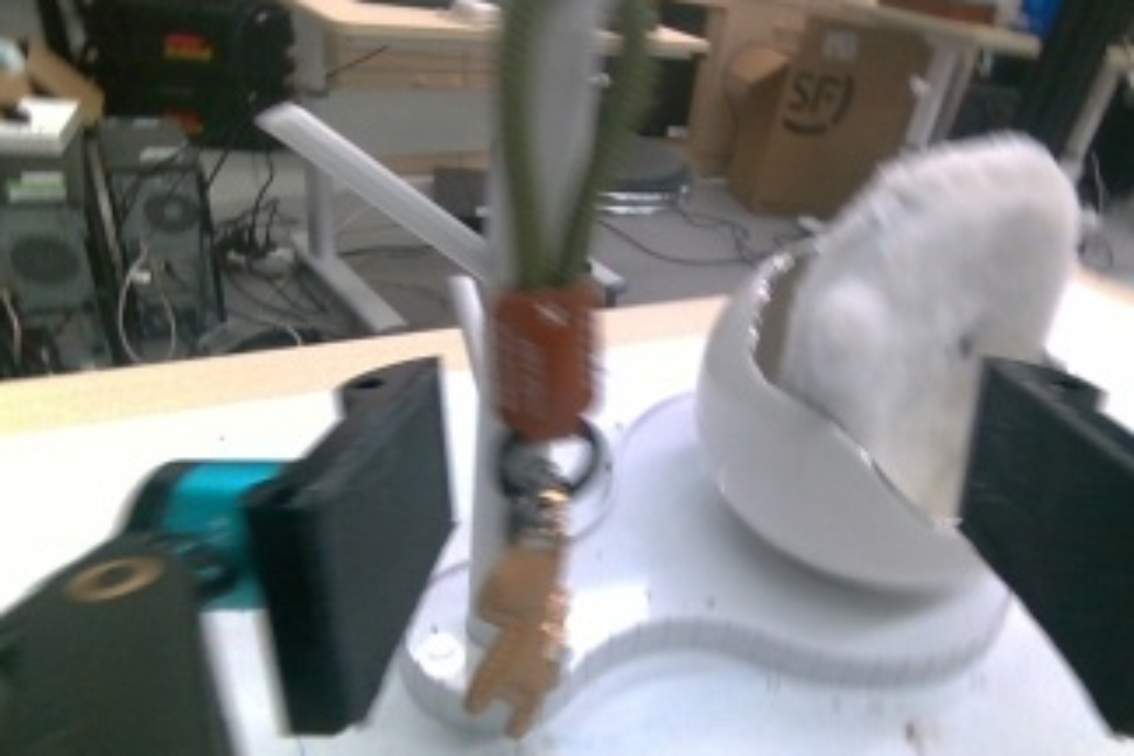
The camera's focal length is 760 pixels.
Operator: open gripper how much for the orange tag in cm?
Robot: Close to 2.0 centimeters.
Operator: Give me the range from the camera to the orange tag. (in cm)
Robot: It's roughly 16.2 centimeters from the lens.
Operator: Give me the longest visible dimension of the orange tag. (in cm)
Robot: I'd put the orange tag at 3.4 centimeters.
